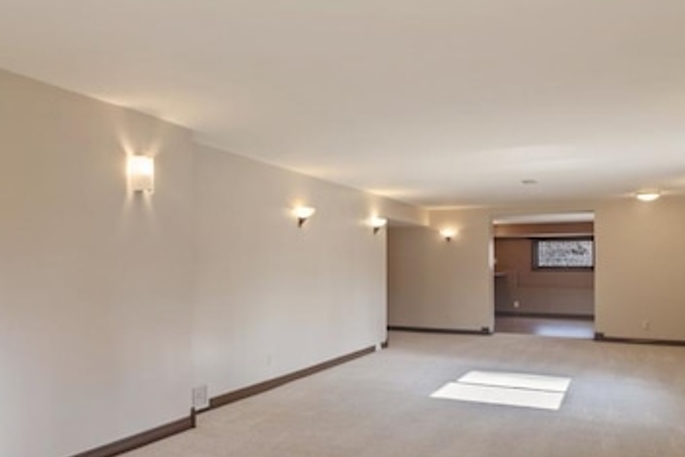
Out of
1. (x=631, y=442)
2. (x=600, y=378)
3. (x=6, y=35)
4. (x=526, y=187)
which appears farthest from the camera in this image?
(x=526, y=187)

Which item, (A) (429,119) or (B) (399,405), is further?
(B) (399,405)

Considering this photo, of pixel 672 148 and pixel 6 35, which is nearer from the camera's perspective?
pixel 6 35

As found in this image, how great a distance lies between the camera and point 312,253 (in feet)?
22.3

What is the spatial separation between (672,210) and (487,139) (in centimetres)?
582

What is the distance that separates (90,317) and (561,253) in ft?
42.0

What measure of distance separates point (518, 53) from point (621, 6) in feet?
1.91

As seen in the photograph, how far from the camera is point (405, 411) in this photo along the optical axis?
507 cm

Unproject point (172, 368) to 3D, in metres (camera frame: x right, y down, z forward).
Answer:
(-1.24, 1.02, 4.25)

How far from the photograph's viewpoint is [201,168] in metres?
5.03

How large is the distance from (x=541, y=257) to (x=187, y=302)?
11.7 metres

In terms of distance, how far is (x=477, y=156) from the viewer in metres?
5.80

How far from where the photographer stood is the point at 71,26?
8.47 feet

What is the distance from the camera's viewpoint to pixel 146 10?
2.46 m

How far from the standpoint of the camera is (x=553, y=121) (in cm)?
450

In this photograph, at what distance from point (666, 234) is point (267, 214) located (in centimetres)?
657

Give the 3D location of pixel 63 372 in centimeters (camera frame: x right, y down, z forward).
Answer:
(-165, 85, 338)

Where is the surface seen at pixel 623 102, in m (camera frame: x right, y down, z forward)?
(1.74, -0.79, 4.03)

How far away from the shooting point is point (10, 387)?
306cm

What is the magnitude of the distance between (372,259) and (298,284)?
89.5 inches

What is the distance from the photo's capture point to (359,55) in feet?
10.1

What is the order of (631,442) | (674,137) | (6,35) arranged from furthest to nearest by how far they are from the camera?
(674,137)
(631,442)
(6,35)

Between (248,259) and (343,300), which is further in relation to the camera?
(343,300)
